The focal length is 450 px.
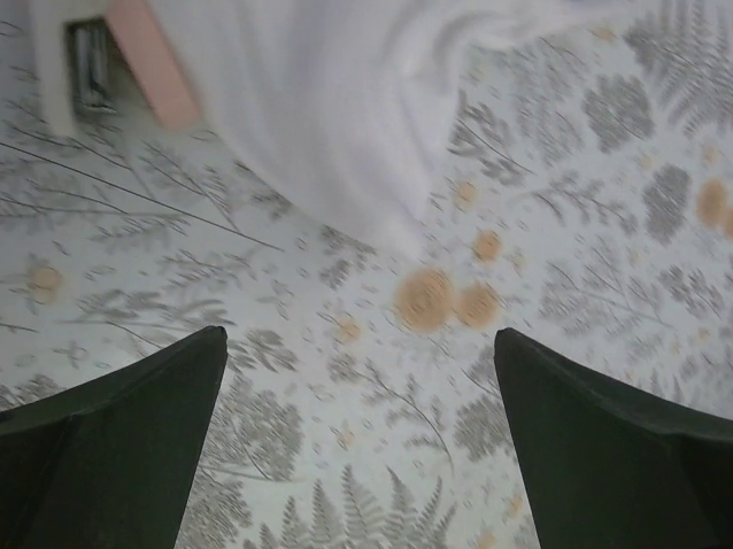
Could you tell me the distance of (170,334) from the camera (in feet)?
0.707

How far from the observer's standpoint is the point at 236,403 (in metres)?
0.234

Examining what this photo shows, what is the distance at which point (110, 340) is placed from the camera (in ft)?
0.673

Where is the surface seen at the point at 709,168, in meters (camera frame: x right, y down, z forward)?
(0.285, -0.088, 0.367)

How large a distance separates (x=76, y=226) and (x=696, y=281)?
1.501ft

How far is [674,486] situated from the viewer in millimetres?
62

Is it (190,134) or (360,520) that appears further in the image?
(360,520)

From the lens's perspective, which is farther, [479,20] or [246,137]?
[479,20]

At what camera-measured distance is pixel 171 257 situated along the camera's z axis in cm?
21.0

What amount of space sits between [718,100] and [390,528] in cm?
41.4

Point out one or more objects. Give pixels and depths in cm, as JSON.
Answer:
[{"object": "white cloth", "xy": [345, 102], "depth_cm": 21.0}]

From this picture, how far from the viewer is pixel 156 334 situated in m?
0.213

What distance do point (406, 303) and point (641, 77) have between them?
241mm

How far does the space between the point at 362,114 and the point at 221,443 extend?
0.184 metres

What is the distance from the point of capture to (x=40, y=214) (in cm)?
18.7

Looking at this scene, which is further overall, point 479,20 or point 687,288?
point 687,288

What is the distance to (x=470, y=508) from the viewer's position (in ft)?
1.035

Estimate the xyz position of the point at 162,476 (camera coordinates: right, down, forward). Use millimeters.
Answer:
(-48, 48, 104)
